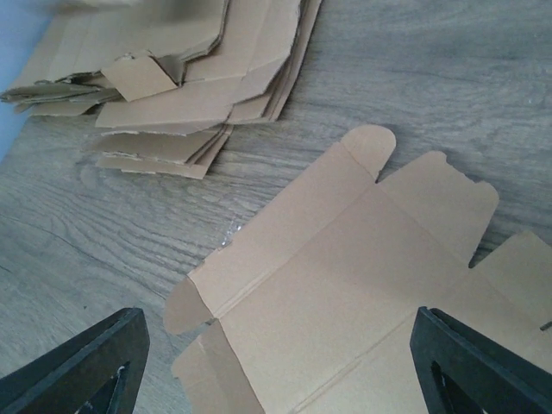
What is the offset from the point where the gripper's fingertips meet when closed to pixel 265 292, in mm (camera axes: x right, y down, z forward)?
(-9, 36, 179)

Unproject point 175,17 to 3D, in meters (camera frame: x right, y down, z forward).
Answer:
(-0.134, -0.256, 0.451)

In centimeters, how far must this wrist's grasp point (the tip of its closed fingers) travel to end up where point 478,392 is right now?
4.9

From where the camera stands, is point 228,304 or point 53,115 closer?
point 228,304

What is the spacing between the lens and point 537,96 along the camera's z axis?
0.794ft

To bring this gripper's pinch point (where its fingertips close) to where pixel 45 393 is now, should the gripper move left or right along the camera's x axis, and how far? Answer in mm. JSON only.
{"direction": "left", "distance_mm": 40}

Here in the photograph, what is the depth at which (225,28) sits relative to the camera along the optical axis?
40.9cm

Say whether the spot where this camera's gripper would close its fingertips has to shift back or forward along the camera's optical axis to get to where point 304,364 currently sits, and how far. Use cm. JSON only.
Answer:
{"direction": "forward", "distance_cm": 14.6}

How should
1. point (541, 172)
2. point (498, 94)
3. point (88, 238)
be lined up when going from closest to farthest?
point (541, 172) < point (498, 94) < point (88, 238)

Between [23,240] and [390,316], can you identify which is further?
[23,240]

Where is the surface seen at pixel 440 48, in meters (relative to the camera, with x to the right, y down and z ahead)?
(0.144, -0.138, 0.290)

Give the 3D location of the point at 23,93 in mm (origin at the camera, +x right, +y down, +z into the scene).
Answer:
(-373, -169, 496)

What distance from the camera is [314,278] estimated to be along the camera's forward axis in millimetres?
262

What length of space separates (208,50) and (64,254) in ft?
0.969

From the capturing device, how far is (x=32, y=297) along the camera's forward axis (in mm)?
396

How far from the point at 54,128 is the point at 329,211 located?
477mm

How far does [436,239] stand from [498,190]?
2.12 inches

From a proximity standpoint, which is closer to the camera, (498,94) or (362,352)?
(362,352)

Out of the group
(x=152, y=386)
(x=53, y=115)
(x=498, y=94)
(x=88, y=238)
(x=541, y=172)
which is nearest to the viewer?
(x=541, y=172)

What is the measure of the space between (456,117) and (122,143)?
0.329 m

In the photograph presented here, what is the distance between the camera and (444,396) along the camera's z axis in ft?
0.260

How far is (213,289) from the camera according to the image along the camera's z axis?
0.295 metres

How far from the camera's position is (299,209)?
0.950 feet

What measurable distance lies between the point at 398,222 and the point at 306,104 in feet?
0.489

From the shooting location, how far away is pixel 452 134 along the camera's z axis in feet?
0.847

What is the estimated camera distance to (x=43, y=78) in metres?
0.538

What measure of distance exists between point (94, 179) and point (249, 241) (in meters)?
0.255
